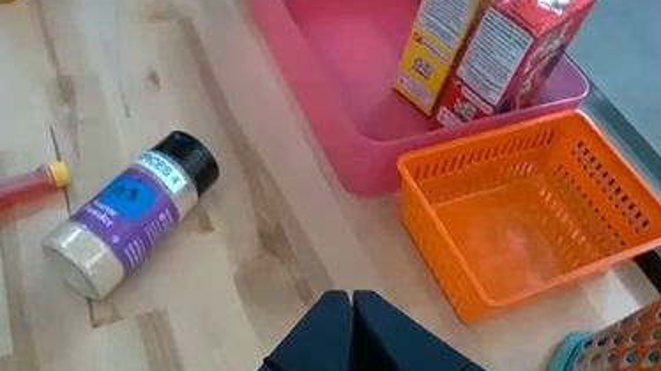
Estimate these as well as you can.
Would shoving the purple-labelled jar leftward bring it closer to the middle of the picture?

No

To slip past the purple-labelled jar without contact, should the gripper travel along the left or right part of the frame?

Right

